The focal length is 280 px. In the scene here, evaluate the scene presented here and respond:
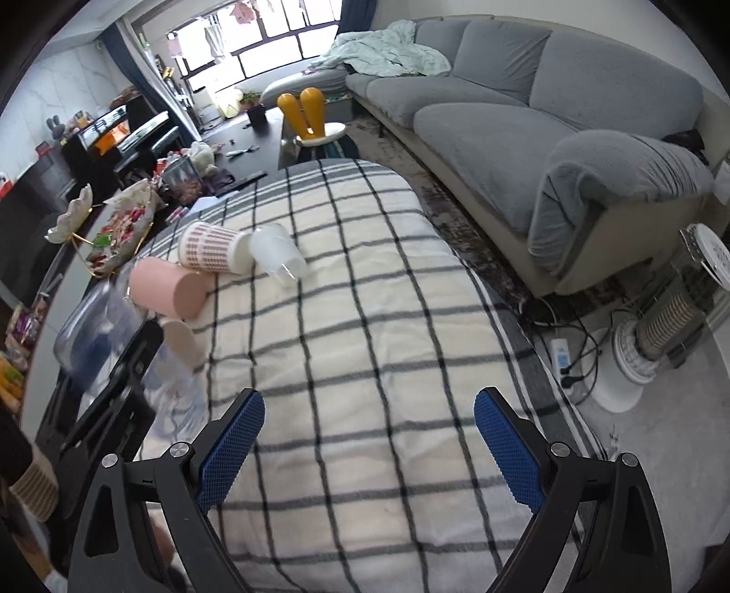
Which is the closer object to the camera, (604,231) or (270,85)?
(604,231)

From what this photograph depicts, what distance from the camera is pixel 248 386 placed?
9.63 inches

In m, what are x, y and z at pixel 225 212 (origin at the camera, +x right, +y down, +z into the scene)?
(-0.251, -0.176, 0.421)

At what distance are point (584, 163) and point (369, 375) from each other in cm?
40.8

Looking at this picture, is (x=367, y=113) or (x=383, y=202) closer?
(x=383, y=202)

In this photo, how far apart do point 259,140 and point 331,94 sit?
1348mm

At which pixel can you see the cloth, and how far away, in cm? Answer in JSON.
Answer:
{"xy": [365, 319], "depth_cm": 26.5}

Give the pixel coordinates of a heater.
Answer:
(671, 329)

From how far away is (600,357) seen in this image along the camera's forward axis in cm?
57.8

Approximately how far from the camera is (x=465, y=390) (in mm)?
214

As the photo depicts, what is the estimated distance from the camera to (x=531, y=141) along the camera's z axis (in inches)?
22.64

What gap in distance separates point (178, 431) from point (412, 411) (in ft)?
0.780

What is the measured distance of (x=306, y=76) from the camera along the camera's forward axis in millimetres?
1678

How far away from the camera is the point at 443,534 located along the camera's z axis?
154mm

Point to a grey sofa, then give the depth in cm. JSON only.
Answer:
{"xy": [524, 109], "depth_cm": 77.3}

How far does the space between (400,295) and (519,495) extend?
0.222 m

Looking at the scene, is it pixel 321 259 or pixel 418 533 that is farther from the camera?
pixel 321 259

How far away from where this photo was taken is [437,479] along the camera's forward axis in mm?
180

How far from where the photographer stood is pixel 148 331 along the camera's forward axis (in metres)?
0.137

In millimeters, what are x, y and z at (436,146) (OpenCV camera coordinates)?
(222, -548, 784)
